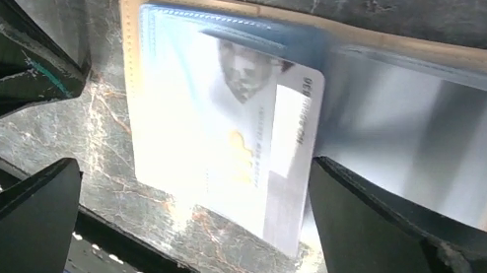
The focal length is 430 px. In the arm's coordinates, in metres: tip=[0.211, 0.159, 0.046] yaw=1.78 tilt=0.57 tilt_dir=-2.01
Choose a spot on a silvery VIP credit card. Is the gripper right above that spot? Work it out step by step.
Silvery VIP credit card: at (225, 107)
Where the gripper would land: (230, 123)
Error right in the image ≈ -0.003 m
Error up in the image ≈ 0.007 m
Image right, in the arm's axes = (cos(yaw), sin(yaw)) = (cos(1.78), sin(1.78)) = (-0.208, 0.978)
Image up, in the arm's axes = (-sin(yaw), cos(yaw)) = (-0.978, -0.208)
Move = error right × image right + error up × image up = -0.003 × (-0.208, 0.978) + 0.007 × (-0.978, -0.208) = (-0.006, -0.004) m
New position = tip + move = (0.211, 0.159) + (-0.006, -0.004) = (0.205, 0.155) m
Distance to move = √((-0.006)² + (-0.004)²) = 0.007 m
Lined up (within 0.02 m)? 0.007 < 0.02, so yes
